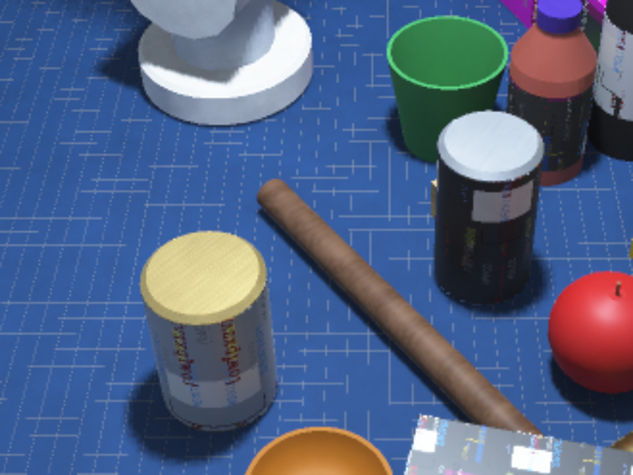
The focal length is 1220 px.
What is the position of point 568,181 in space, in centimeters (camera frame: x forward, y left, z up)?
(90.9, -18.8, 4.2)

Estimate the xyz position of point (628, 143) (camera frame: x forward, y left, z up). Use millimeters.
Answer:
(909, -232, 70)

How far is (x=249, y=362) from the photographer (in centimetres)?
72.5

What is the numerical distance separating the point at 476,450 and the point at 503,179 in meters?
0.238

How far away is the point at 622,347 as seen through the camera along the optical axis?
72.5 cm

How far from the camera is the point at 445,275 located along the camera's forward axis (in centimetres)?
82.2

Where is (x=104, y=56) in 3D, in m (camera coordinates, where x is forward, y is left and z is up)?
(1.042, 0.182, 0.155)

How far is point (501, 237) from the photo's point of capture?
2.548ft

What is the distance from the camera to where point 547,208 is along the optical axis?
0.890m

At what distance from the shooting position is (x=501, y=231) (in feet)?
2.535

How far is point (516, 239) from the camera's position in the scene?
0.784 meters

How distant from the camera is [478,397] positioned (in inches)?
29.31

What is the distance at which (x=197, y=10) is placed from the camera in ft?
2.954

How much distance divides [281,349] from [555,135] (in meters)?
0.251
